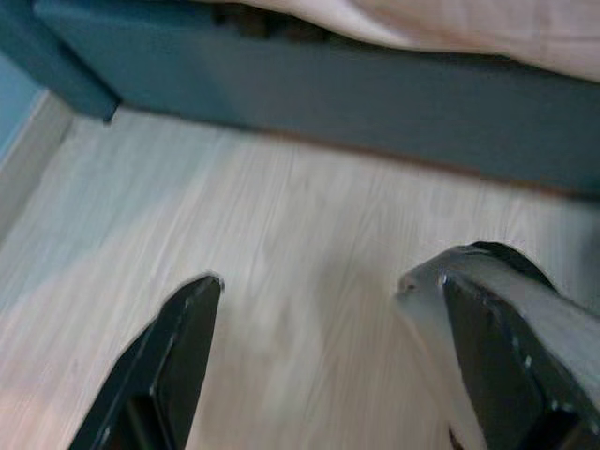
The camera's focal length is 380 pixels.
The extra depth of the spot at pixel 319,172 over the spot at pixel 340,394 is 14 centimeters.
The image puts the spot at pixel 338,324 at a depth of 52 centimeters.
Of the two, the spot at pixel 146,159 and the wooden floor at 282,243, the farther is the spot at pixel 146,159.
